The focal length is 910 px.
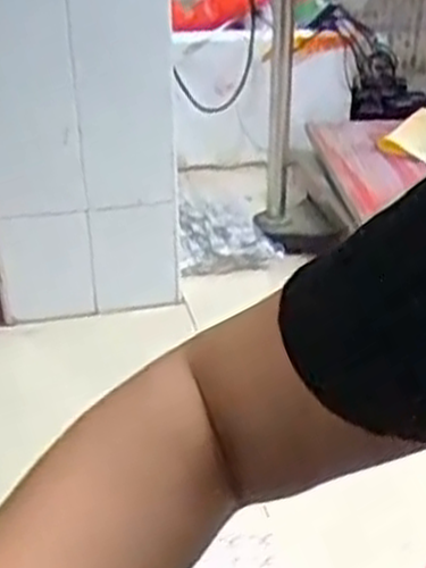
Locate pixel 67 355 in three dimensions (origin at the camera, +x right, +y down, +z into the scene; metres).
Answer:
(-0.250, 0.124, 1.595)

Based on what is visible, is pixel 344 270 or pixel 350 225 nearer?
pixel 344 270

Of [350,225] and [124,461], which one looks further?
[350,225]

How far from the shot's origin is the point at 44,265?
5.278 ft

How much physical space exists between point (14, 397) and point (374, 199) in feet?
2.644

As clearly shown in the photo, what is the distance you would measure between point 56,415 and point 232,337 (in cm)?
127.3

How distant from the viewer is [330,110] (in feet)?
7.072

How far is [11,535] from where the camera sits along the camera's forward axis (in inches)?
12.99

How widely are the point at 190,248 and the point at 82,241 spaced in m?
0.237

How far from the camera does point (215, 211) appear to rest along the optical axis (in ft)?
6.327

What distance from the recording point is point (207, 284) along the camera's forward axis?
1667 mm

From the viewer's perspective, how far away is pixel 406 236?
1.054 ft

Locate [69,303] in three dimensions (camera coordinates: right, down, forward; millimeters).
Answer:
(-257, 38, 1678)

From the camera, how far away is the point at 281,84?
1.839m

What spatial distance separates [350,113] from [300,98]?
0.178 metres

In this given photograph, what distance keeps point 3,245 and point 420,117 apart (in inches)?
37.11

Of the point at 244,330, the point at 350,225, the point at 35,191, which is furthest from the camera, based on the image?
the point at 350,225

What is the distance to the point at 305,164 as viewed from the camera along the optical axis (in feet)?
7.175

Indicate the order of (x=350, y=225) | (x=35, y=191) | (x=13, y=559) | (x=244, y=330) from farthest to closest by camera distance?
(x=350, y=225), (x=35, y=191), (x=244, y=330), (x=13, y=559)

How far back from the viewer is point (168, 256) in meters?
1.796

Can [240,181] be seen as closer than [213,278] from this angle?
No

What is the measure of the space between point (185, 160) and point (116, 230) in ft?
1.352

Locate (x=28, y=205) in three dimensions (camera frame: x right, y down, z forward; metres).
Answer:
(-0.302, -0.128, 1.552)
